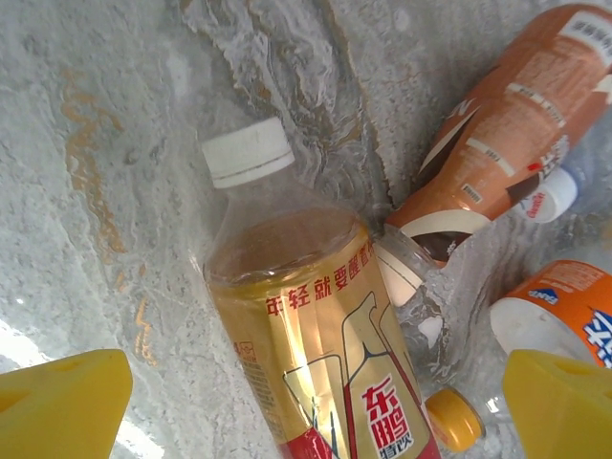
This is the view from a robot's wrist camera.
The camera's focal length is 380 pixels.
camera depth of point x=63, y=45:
13.4 centimetres
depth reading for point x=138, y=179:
15.1 centimetres
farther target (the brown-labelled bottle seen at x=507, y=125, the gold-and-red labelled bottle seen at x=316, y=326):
The brown-labelled bottle
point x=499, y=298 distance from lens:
26.0 centimetres
